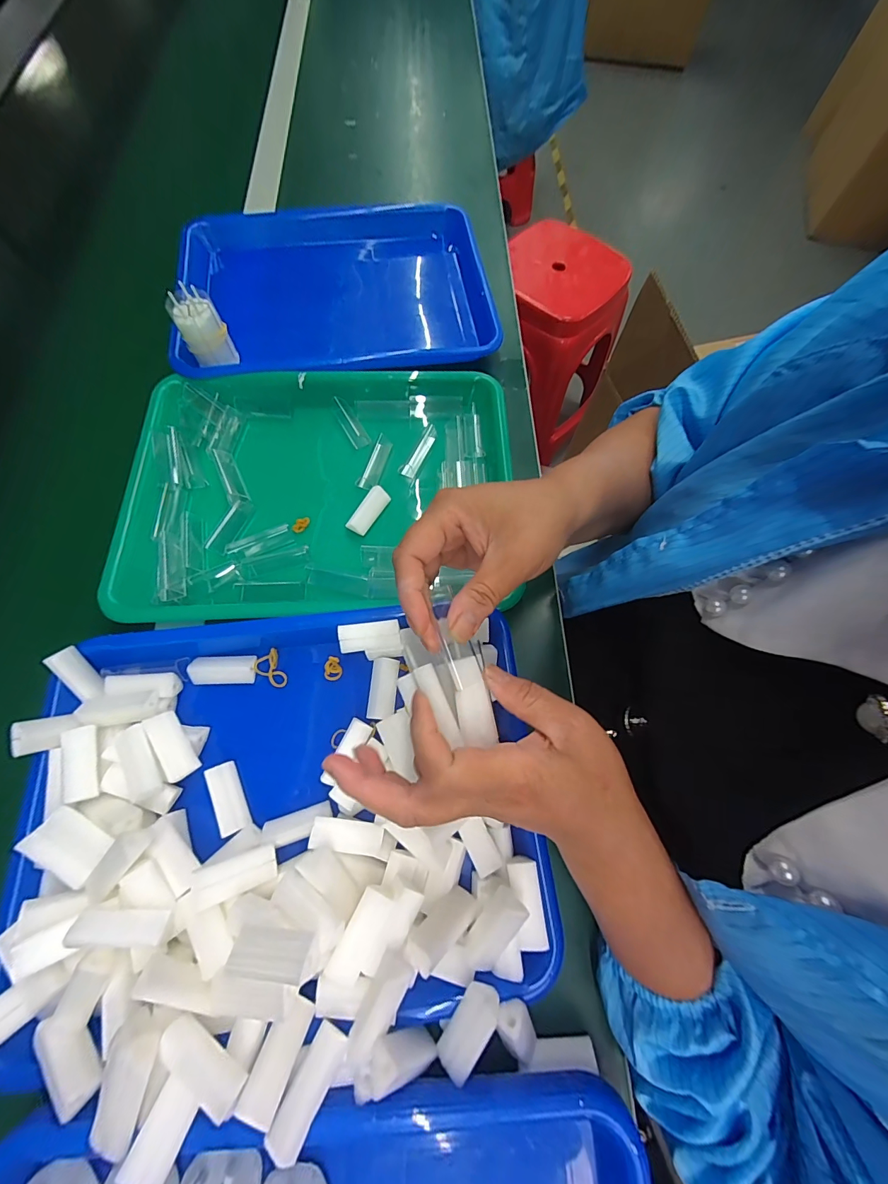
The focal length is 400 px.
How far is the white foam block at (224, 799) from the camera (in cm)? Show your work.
Opposite edges: (217, 765), (237, 832)
Actual span ≈ 4.9 cm
Span in pixels = √((237 - 217)² + (832 - 765)²) = 70 px
Depth = focal length × actual span / span in pixels = 400 × 4.9 / 70 = 28.0 cm
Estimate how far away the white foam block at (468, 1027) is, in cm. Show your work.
Opposite edges: (493, 988), (445, 1071)
Actual span ≈ 5.3 cm
Span in pixels = √((493 - 445)² + (1071 - 988)²) = 96 px
Depth = focal length × actual span / span in pixels = 400 × 5.3 / 96 = 22.1 cm
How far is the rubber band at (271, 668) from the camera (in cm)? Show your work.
Opposite edges: (270, 649), (284, 687)
Actual span ≈ 3.2 cm
Span in pixels = √((284 - 270)² + (687 - 649)²) = 40 px
Depth = focal length × actual span / span in pixels = 400 × 3.2 / 40 = 32.0 cm
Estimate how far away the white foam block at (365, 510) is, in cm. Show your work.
Opposite edges: (384, 489), (353, 533)
Actual span ≈ 4.8 cm
Span in pixels = √((384 - 353)² + (533 - 489)²) = 54 px
Depth = focal length × actual span / span in pixels = 400 × 4.8 / 54 = 35.6 cm
